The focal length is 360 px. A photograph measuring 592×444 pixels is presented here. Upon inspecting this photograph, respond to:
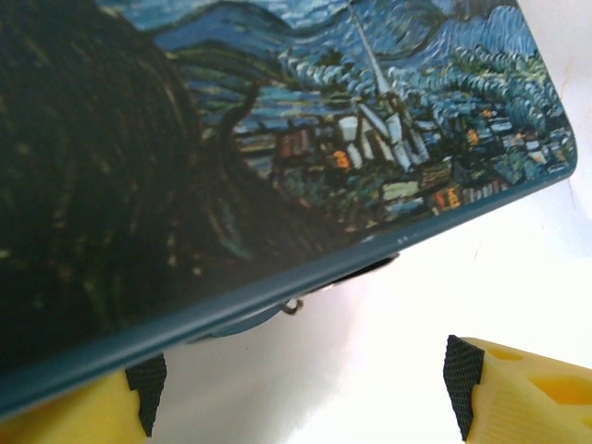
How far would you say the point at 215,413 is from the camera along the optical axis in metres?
0.10

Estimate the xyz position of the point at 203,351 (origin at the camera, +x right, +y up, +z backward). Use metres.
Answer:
(-0.027, -0.039, -0.107)

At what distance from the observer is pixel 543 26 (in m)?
0.34

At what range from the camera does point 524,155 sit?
8.1cm

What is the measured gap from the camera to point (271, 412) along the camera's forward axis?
11.2 cm

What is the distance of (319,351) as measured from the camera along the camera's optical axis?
127 mm

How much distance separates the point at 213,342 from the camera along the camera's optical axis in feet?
0.36

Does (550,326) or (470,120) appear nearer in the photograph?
(470,120)

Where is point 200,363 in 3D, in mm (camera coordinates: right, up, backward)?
(-28, -42, -106)

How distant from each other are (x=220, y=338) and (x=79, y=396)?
50mm

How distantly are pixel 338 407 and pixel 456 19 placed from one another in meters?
0.12

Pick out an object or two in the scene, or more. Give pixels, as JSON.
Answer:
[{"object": "padlock", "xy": [294, 305]}]

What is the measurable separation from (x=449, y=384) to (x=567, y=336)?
0.561ft

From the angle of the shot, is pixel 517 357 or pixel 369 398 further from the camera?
pixel 369 398

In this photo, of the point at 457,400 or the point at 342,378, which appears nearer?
the point at 457,400

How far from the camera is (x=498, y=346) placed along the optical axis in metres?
0.08

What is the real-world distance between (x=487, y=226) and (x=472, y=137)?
147mm

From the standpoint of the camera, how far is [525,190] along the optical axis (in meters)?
0.08
